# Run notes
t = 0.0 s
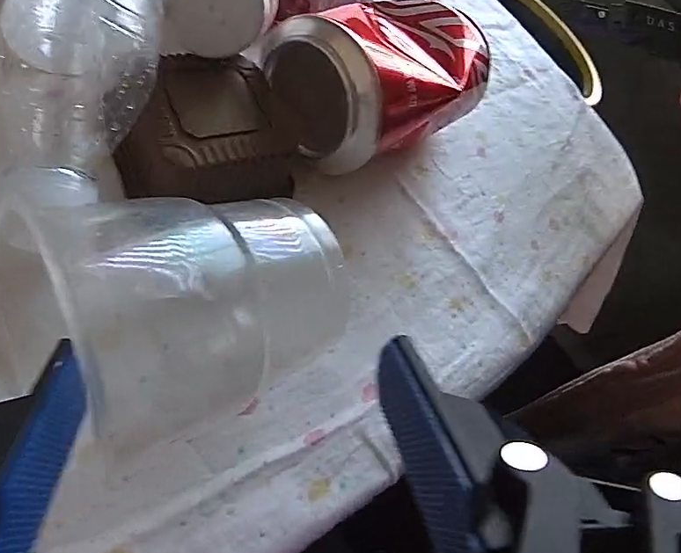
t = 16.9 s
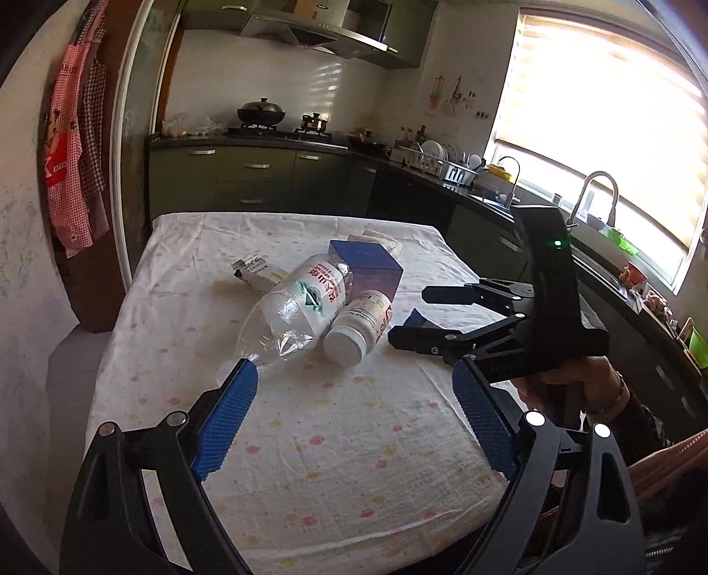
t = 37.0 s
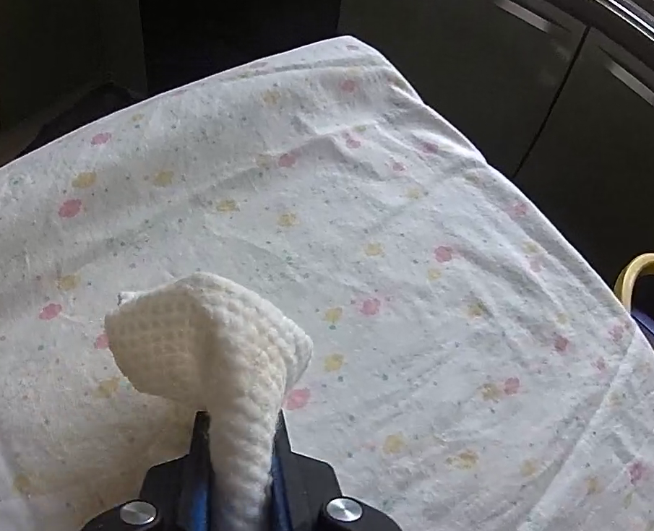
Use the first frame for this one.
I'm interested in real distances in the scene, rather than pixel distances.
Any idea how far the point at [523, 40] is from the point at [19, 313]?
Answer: As the crow flies, the point at [523, 40] to the point at [19, 313] is 45.8 cm.
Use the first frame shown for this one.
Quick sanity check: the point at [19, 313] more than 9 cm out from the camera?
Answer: Yes.
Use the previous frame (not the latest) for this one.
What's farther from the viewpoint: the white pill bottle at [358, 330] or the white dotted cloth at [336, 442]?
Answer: Between the white pill bottle at [358, 330] and the white dotted cloth at [336, 442], the greater distance from the camera belongs to the white pill bottle.
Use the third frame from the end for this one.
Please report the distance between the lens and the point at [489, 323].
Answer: The range from the camera to the point at [489, 323] is 27.2 cm.
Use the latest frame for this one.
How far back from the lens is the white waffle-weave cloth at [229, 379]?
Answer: In camera coordinates, the white waffle-weave cloth at [229, 379] has a depth of 9.8 cm.
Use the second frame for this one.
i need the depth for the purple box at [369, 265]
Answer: The purple box at [369, 265] appears at a camera distance of 32.8 cm.
